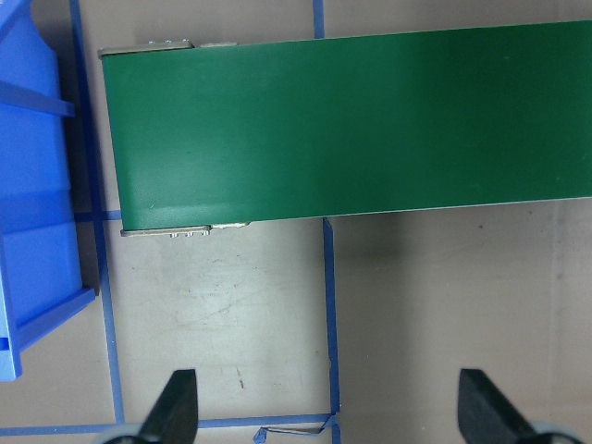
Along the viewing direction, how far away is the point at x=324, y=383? 0.485 m.
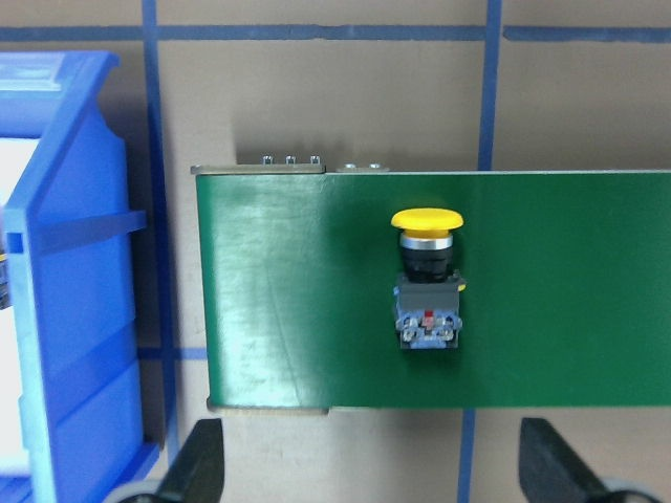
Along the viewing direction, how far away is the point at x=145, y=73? 0.357 m.
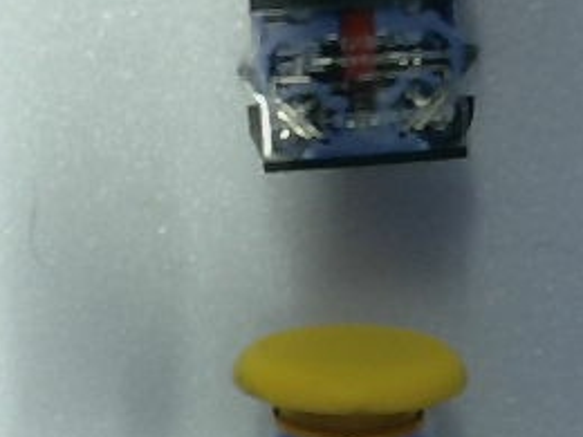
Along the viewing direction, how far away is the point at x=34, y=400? 0.196 m.
